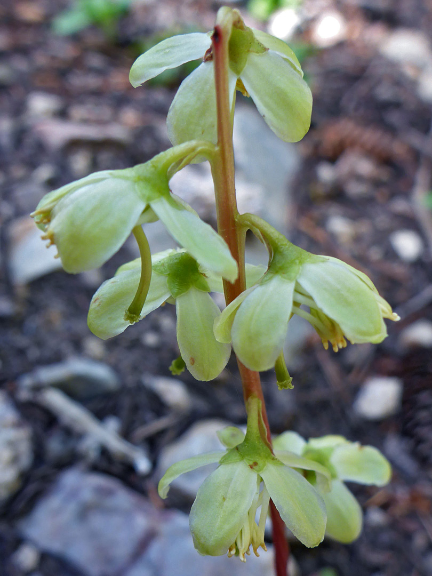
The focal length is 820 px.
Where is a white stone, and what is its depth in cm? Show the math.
Pixel: (189, 449)
Opposite edges: (171, 487), (215, 419)
Size in pixels = √((215 - 171)² + (487 - 419)²) = 81 px
True size ≈ 1.0 cm
Depth = focal length × true size / size in pixels = 820 × 1.0 / 81 = 10.1 cm
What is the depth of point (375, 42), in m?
0.191
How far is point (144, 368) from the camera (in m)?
0.116
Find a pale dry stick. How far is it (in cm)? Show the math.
Pixel: (87, 425)
Opposite edges: (25, 390), (151, 467)
Size in pixels = √((151 - 25)² + (467 - 390)²) = 148 px
True size ≈ 1.9 cm
Depth = focal length × true size / size in pixels = 820 × 1.9 / 148 = 10.5 cm
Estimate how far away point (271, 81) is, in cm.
6.9
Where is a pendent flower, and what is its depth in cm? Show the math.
Pixel: (125, 208)
Opposite edges: (32, 215), (224, 240)
Size in pixels = √((224 - 32)² + (240 - 215)²) = 194 px
True size ≈ 1.5 cm
Depth = focal length × true size / size in pixels = 820 × 1.5 / 194 = 6.3 cm
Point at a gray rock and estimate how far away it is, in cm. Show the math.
Pixel: (264, 165)
Opposite edges: (246, 106), (284, 231)
Size in pixels = √((284 - 246)² + (231 - 106)²) = 131 px
True size ≈ 2.5 cm
Depth = focal length × true size / size in pixels = 820 × 2.5 / 131 = 15.6 cm
